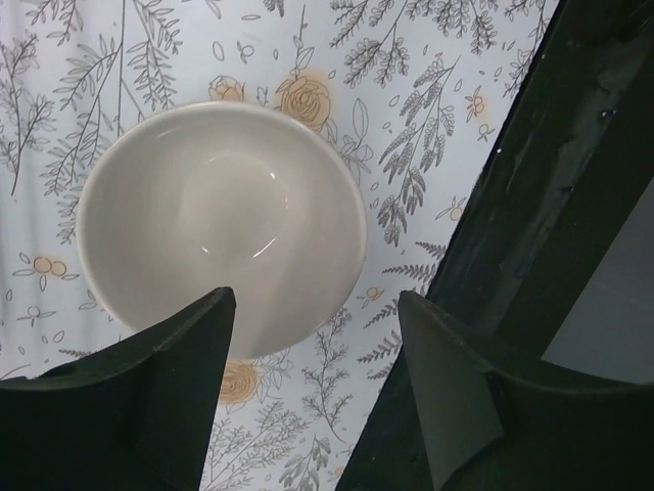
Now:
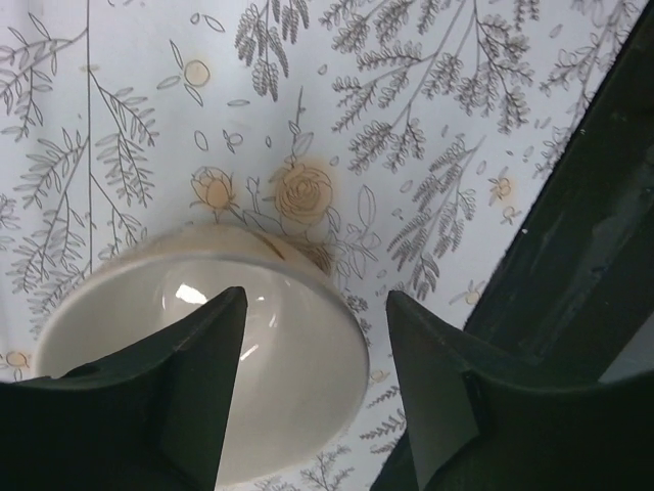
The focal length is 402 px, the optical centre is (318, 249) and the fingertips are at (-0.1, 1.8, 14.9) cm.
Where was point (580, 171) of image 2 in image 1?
[544, 94]
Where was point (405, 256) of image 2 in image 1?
[394, 169]
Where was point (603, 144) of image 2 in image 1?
[561, 69]
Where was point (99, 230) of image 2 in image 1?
[126, 134]
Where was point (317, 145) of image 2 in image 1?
[317, 59]
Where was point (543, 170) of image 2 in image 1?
[511, 90]
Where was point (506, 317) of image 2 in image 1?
[487, 236]
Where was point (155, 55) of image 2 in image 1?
out of view
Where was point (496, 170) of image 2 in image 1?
[471, 88]
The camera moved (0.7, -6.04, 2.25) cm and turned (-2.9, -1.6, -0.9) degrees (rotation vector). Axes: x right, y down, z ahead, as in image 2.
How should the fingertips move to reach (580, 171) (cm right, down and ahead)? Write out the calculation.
Match in image 1: (544, 94)
Lens distortion: small
With the camera's turn undone = (544, 94) rotated by (2.9, 1.6, 0.9) degrees = (567, 71)
Disparity in y = 71 - 171 = -100 px
Pixels from centre = 71 - 249 = -178 px
Depth = (focal length · move down - pixels from centre · move ahead) / disparity = (402 · (-6.04) - (-178) · 2.25) / (-100) = (-2428.08 - (-400.5)) / (-100) = -2027.58 / (-100) = 20.3 cm
Right of the camera ≈ 13.4 cm
Down from the camera ≈ -4.0 cm
From the fingertips = (right, down, depth) - fingertips = (13.4, -4.0, 20.3) - (-0.1, 1.8, 14.9) = (13.5, -5.8, 5.4) cm
Would closing now pinch that exact spot? no
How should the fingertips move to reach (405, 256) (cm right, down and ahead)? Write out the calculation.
Match in image 1: (394, 169)
Lens distortion: small
With the camera's turn undone = (394, 169) rotated by (2.9, 1.6, 0.9) degrees = (408, 148)
Disparity in y = 148 - 256 = -108 px
Pixels from centre = 148 - 249 = -101 px
Depth = (focal length · move down - pixels from centre · move ahead) / disparity = (402 · (-6.04) - (-101) · 2.25) / (-108) = (-2428.08 - (-227.25)) / (-108) = -2200.83 / (-108) = 20.4 cm
Right of the camera = (x - centre x) · depth / focal length = (405 - 318) · 20.4 / 402 = 4.4 cm
Down from the camera = (y - centre y) · depth / focal length = (256 - 249) · 20.4 / 402 = 0.4 cm
From the fingertips = (right, down, depth) - fingertips = (4.4, 0.4, 20.4) - (-0.1, 1.8, 14.9) = (4.5, -1.4, 5.5) cm
Would closing now pinch that exact spot? no
